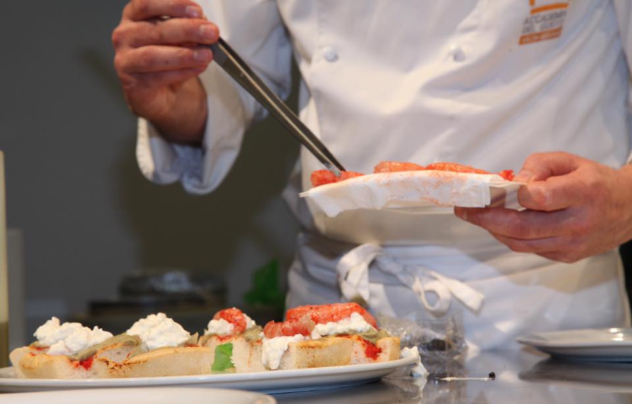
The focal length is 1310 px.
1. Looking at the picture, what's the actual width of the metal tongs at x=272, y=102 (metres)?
approximately 0.02 metres
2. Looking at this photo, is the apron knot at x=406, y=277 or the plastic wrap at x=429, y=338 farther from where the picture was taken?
the apron knot
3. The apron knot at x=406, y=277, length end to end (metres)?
approximately 0.20 metres
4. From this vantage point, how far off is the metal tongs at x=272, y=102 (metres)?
approximately 1.69 metres
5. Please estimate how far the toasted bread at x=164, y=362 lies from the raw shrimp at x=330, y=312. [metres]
approximately 0.19 metres
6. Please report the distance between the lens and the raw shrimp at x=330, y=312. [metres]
approximately 1.39 metres
